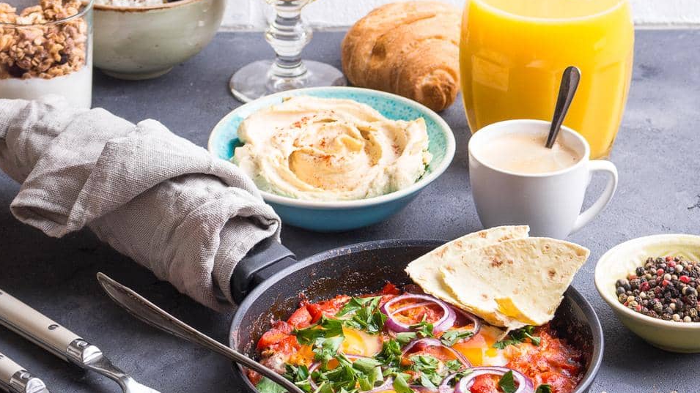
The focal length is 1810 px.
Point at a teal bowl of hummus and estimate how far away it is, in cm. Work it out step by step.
Pixel: (334, 154)
Endpoints: (207, 147), (451, 156)
Span in the image = √((451 − 207)² + (156 − 147)²) = 244 px
Real span ≈ 16.6 cm
Depth = focal length × real span / span in the image = 1810 × 16.6 / 244 = 123.1 cm
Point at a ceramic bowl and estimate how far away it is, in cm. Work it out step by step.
Pixel: (351, 208)
Endpoints: (212, 154), (454, 154)
Span in the image = 454 − 212 = 242 px
Real span ≈ 15.9 cm
Depth = focal length × real span / span in the image = 1810 × 15.9 / 242 = 118.9 cm
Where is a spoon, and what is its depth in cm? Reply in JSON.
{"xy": [263, 369], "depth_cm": 98.6}
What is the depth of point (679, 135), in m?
1.34
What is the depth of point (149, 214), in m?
1.15
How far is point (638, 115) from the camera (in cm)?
137.8
